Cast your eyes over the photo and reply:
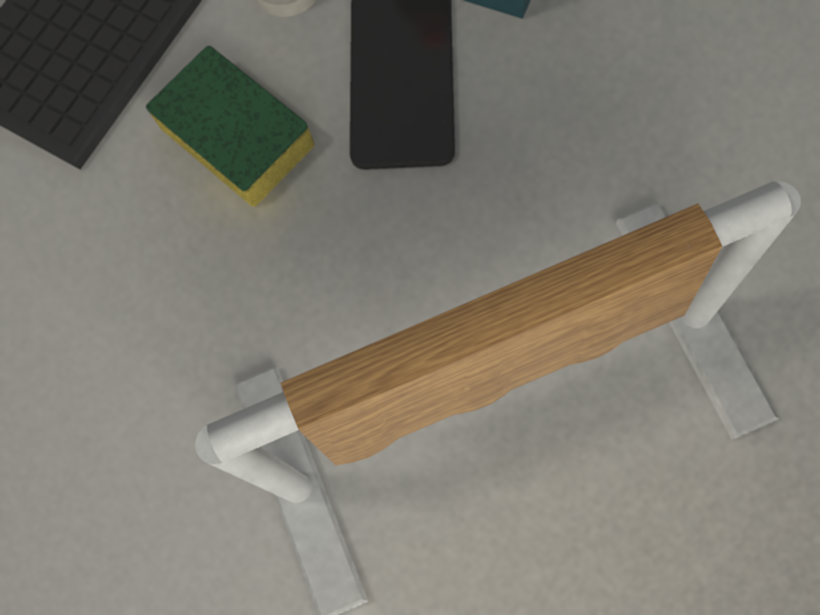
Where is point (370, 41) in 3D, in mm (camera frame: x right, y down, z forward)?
(-29, -194, 685)

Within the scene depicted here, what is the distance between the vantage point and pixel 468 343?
0.410 metres

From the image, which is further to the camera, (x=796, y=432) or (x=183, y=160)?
(x=183, y=160)

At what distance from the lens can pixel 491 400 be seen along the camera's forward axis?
49.2 cm

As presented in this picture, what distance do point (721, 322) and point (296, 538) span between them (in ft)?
0.986

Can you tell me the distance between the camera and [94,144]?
2.236ft

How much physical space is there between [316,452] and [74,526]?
0.163 m

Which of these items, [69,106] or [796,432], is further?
[69,106]

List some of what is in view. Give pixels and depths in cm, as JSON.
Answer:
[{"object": "sponge", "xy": [231, 125], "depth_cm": 64.6}]

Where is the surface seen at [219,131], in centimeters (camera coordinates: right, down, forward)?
(-13.1, -12.0, 64.5)

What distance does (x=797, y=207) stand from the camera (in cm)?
42.6

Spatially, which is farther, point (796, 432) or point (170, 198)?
point (170, 198)

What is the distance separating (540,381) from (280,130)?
24.3 centimetres

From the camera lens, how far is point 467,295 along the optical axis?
631 millimetres

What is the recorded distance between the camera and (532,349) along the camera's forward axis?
0.442 m

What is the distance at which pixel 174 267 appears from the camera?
655mm

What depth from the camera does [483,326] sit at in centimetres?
41.1

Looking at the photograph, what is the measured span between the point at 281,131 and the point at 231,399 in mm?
184
